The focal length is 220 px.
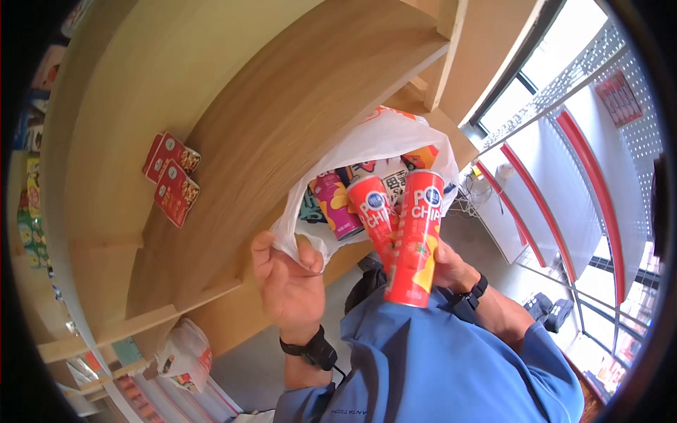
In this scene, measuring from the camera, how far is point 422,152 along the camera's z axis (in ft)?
1.426

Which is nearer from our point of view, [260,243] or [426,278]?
[260,243]

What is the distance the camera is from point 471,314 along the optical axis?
0.301m

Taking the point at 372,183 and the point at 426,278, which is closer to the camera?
the point at 426,278

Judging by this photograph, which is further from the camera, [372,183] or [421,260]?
[372,183]

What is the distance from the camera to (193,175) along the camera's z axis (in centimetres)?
41.0

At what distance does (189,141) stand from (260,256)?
377mm

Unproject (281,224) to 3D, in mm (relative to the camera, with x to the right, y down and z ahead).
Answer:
(-69, 20, 261)

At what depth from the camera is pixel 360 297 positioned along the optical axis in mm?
557

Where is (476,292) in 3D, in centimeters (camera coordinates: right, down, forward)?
(25.3, 15.5, 31.5)

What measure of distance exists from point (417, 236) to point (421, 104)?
495 mm

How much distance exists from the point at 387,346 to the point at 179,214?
0.525 m

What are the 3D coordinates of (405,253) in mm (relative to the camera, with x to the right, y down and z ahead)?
(94, 63, 285)

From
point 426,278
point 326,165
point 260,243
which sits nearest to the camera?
point 260,243

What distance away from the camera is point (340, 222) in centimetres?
41.4

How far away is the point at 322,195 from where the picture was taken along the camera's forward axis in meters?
0.431

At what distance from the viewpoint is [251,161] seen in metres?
0.363

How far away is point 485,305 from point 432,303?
4.24 inches

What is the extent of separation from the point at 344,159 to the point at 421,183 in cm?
12.8

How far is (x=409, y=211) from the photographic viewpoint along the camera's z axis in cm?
31.1

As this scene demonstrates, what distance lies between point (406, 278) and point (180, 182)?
48.4 centimetres

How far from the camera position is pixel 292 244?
24.4cm

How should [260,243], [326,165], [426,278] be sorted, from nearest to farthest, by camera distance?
1. [260,243]
2. [426,278]
3. [326,165]
